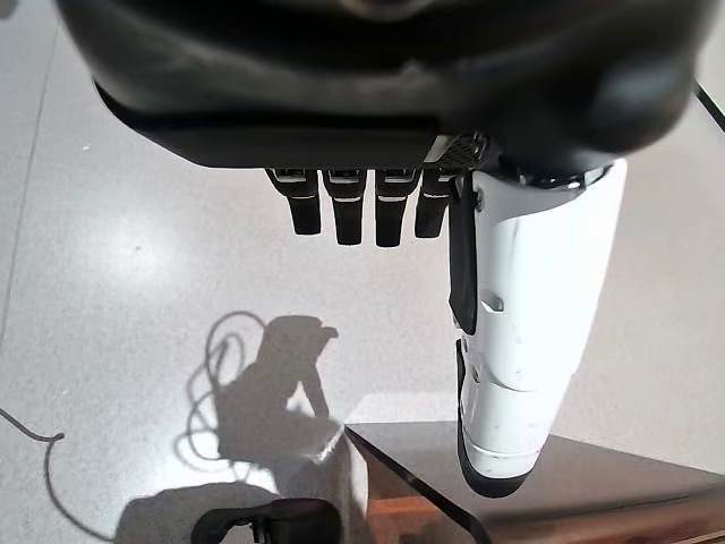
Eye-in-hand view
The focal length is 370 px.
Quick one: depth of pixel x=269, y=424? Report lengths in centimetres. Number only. 52.4
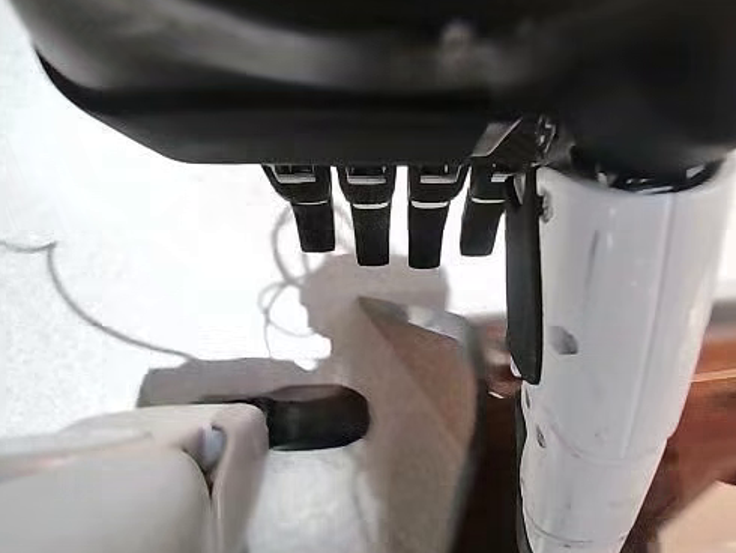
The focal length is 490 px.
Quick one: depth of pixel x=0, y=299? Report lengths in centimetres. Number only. 50.4
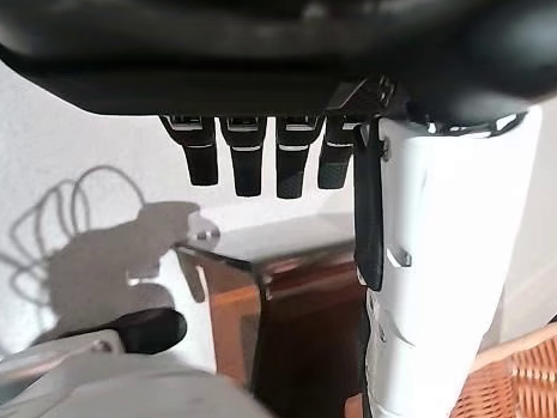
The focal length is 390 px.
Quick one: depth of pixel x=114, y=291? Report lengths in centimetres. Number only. 56.5
